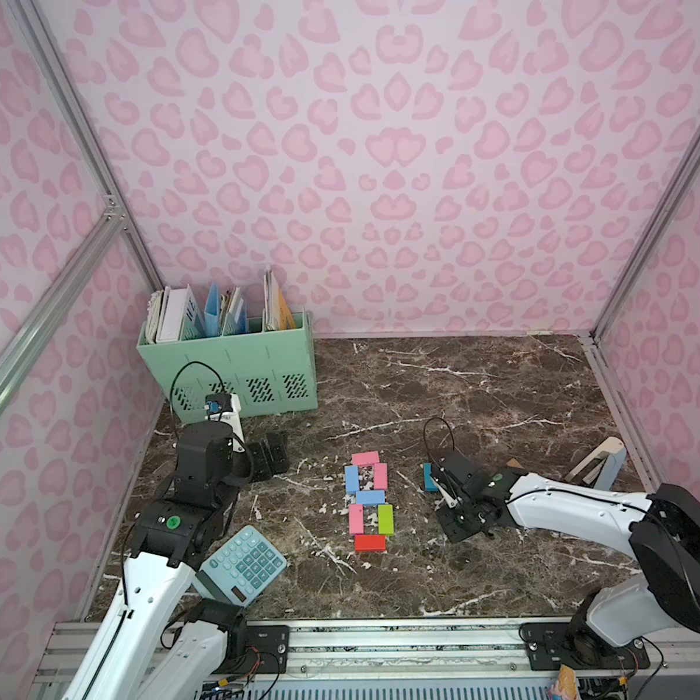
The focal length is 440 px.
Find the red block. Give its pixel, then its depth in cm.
(366, 542), 86.7 cm
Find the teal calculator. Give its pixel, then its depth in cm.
(241, 569), 82.0 cm
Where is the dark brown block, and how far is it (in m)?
(447, 455), 0.724 m
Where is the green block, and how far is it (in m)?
(385, 513), 0.903 m
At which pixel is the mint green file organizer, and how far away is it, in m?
(272, 370), 0.954 m
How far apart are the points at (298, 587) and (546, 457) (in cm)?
60.1
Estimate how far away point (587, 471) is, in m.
0.948
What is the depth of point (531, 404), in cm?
109.2
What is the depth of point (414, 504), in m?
0.922
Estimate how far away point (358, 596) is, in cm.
81.1
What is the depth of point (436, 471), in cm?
72.6
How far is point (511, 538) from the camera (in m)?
0.875
